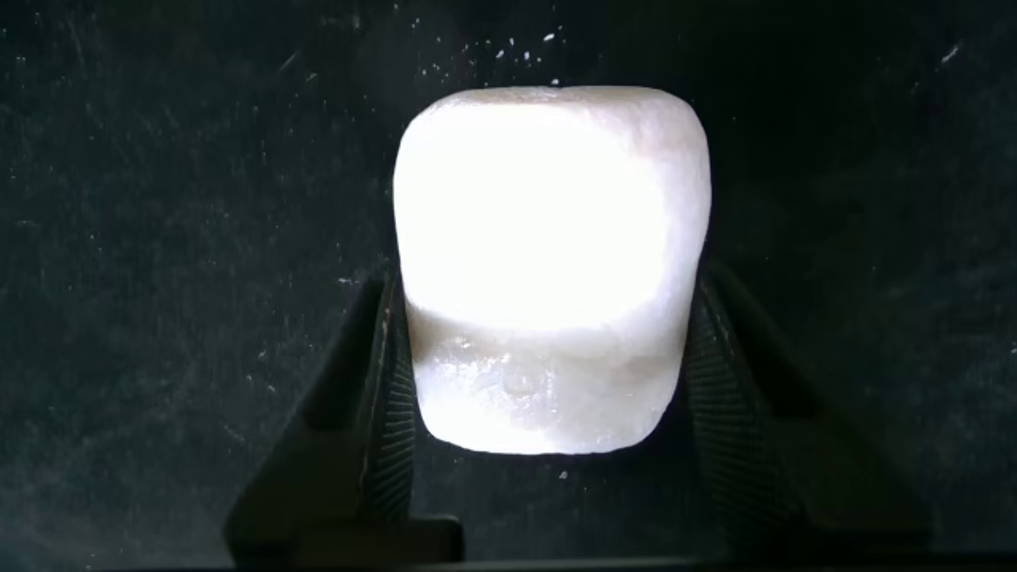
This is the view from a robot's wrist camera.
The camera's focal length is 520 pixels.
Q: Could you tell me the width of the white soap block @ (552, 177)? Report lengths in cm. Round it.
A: Best guess: 6 centimeters.
